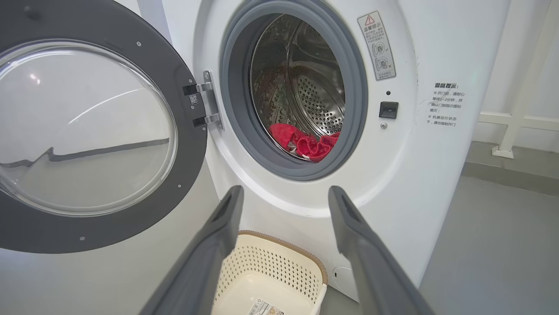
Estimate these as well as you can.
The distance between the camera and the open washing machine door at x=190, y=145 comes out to 49.3 centimetres.
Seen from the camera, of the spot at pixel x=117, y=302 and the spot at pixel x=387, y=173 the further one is the spot at pixel x=117, y=302.
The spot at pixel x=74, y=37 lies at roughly 32.9 centimetres from the camera.
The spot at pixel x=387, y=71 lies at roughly 25.4 centimetres from the camera.
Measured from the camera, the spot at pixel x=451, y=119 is 21.9 centimetres away.
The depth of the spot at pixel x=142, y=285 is 56.6 centimetres.
